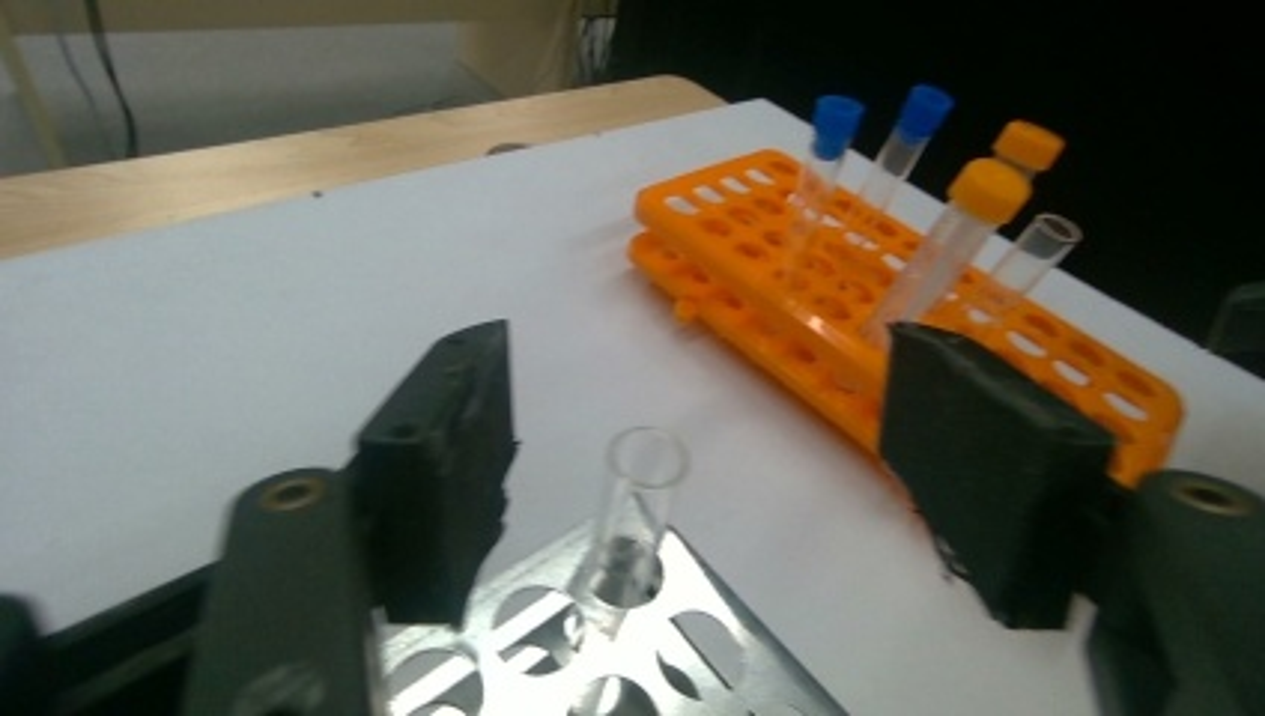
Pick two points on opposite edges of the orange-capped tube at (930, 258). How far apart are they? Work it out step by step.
Real size ≈ 8.2 cm
Opposite edges: (863, 335), (1010, 167)
Apparent size = √((1010 − 863)² + (335 − 167)²) = 223 px
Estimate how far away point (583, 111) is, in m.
0.534
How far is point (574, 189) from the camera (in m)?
0.402
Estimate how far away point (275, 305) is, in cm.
28.1
